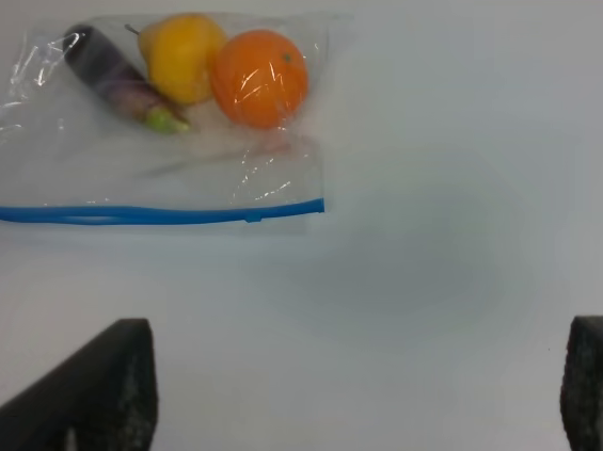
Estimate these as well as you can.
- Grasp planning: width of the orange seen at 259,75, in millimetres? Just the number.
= 76
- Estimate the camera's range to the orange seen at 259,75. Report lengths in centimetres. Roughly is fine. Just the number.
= 48
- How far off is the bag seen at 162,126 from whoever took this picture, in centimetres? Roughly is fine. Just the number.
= 53
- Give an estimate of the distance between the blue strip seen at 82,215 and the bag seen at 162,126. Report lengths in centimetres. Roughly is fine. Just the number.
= 10
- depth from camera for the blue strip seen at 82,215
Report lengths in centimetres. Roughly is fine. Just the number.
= 47
